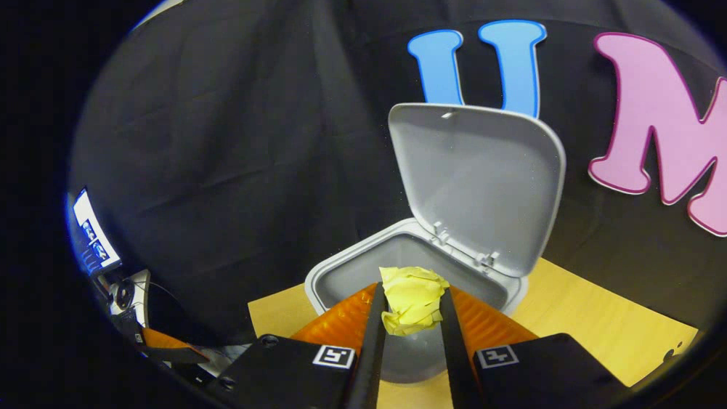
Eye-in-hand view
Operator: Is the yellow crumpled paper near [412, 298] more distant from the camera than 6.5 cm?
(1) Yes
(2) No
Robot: 1
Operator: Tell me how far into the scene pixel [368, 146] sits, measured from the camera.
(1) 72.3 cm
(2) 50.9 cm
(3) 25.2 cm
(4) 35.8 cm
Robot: 1
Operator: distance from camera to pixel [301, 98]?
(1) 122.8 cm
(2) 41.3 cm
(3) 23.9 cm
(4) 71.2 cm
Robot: 4
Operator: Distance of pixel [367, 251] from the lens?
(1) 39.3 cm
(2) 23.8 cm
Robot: 1
